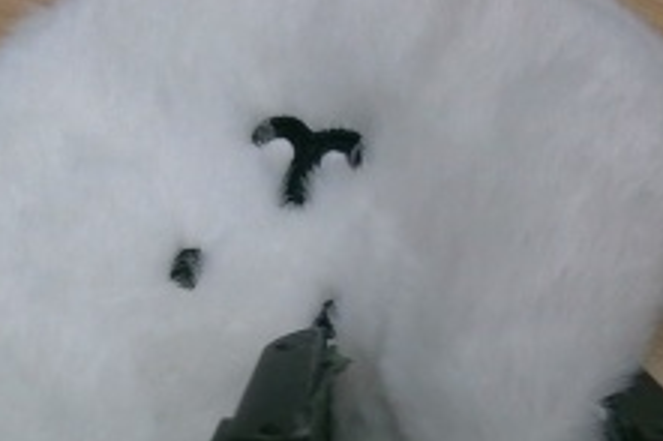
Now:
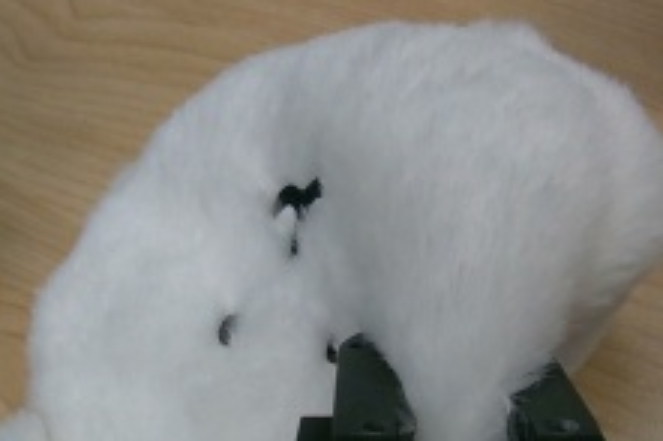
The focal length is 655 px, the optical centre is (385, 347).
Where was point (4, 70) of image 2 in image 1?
out of view
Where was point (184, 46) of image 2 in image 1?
out of view
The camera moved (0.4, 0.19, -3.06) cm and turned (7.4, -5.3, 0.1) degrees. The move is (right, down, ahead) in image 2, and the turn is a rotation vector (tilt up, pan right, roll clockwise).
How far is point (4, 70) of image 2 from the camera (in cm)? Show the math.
In image 1: out of view, so can't triangulate
Estimated depth ≈ 25.2 cm
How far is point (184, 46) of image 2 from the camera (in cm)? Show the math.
In image 1: out of view, so can't triangulate
Estimated depth ≈ 23.2 cm
